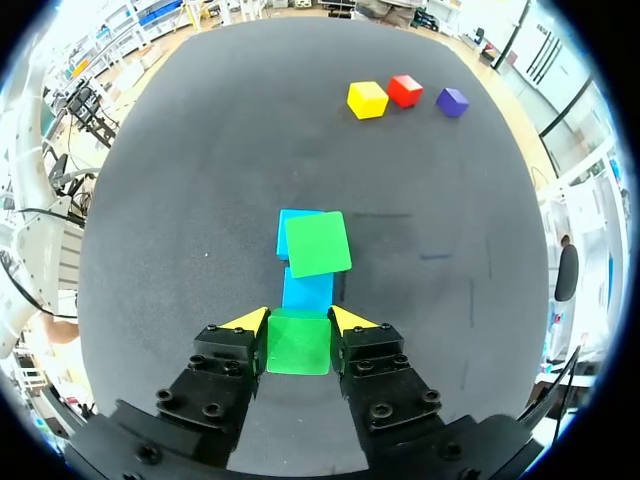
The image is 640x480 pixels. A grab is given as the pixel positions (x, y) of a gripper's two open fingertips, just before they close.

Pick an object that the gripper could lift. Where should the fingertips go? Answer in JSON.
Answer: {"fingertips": [[338, 101], [392, 109]]}

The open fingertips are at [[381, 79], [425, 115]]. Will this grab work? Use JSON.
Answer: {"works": true}

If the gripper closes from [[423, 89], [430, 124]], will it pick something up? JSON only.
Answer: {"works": false, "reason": "slips"}

